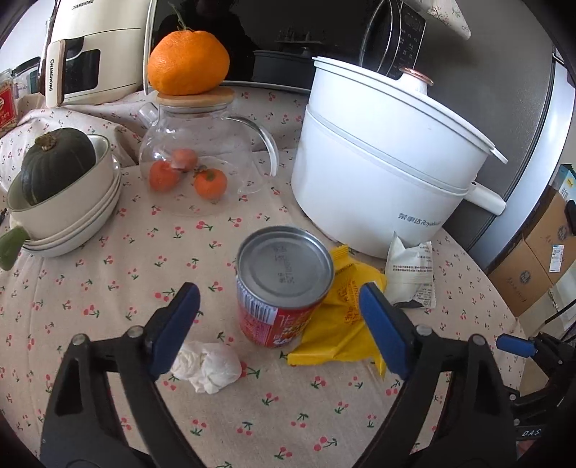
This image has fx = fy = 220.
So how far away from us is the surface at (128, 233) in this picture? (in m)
0.194m

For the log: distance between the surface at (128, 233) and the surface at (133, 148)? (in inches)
6.5in

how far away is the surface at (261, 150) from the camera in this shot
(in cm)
35.8cm

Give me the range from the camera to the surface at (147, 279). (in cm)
16.7cm

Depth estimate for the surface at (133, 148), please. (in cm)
27.4cm

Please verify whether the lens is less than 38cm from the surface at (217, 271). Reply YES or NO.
YES

